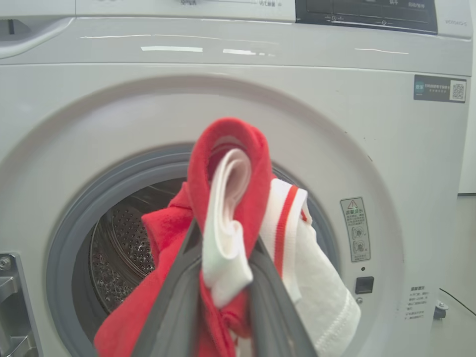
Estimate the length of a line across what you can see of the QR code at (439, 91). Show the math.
Physical span ≈ 2.3 cm
Edge pixels: (439, 101), (440, 76)
Span in pixels = √((440 - 439)² + (101 - 76)²) = 25 px
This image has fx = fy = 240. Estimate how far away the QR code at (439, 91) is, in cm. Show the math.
Depth = focal length · physical span / span in pixels = 240 · 2.3 / 25 = 22.1 cm
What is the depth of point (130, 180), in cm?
20.5
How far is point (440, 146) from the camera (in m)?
0.225
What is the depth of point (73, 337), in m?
0.236
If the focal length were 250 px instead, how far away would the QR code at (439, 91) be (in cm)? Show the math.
Depth = focal length · physical span / span in pixels = 250 · 2.3 / 25 = 23.0 cm
